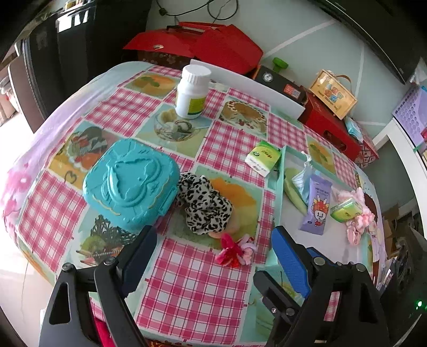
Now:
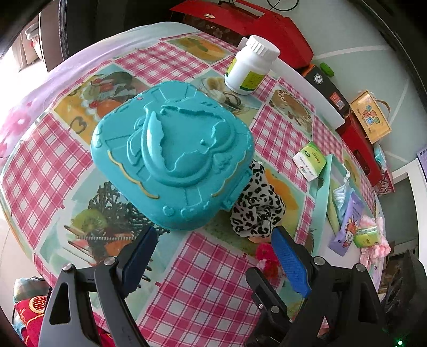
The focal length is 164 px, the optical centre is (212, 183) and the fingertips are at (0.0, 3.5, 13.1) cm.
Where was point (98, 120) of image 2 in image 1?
[84, 171]
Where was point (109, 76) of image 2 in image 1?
[83, 133]
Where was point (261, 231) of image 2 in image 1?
[211, 227]
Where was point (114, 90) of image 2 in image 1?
[90, 144]
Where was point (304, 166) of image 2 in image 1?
[256, 165]
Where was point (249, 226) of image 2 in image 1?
[200, 225]
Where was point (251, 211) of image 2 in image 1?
[197, 213]
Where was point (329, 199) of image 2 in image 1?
[287, 187]
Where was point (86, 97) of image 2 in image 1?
[70, 154]
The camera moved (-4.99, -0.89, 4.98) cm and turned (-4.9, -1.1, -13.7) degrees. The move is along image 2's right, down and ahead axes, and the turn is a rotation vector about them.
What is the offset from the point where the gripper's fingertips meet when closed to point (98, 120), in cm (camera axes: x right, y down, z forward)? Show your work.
In image 1: (84, 171)
Lens distortion: too large to triangulate
Estimated depth ≈ 14.3 cm
Right of the camera ≈ -13.1 cm
Down from the camera ≈ -7.2 cm
From the fingertips = (right, down, depth) - fingertips = (-13.1, -7.2, 14.3) - (0.0, 3.5, 13.1) = (-13.1, -10.7, 1.2) cm
If I closed now, would that point be between the fingertips? no
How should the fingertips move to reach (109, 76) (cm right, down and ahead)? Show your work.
In image 1: (83, 133)
Lens distortion: too large to triangulate
Estimated depth ≈ 16.1 cm
Right of the camera ≈ -14.8 cm
Down from the camera ≈ -15.3 cm
From the fingertips = (right, down, depth) - fingertips = (-14.8, -15.3, 16.1) - (0.0, 3.5, 13.1) = (-14.8, -18.8, 3.0) cm
If I closed now, would that point be between the fingertips? no
